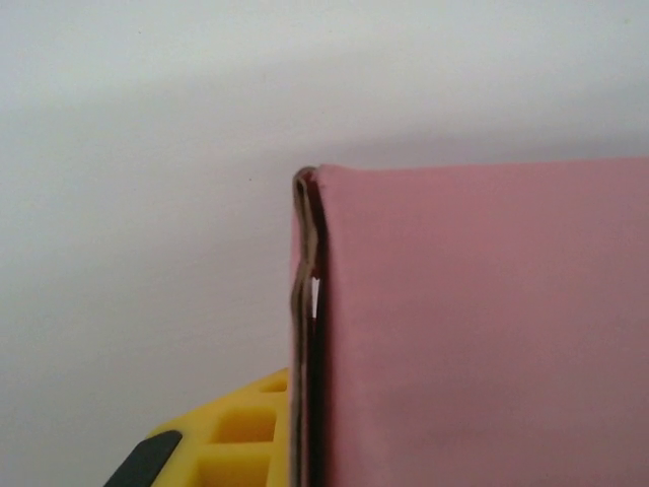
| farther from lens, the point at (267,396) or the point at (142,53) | the point at (142,53) |
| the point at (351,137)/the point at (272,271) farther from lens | the point at (351,137) |
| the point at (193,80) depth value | 0.18 m |
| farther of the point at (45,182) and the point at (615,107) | the point at (615,107) |
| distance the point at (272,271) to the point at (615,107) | 0.18 m |
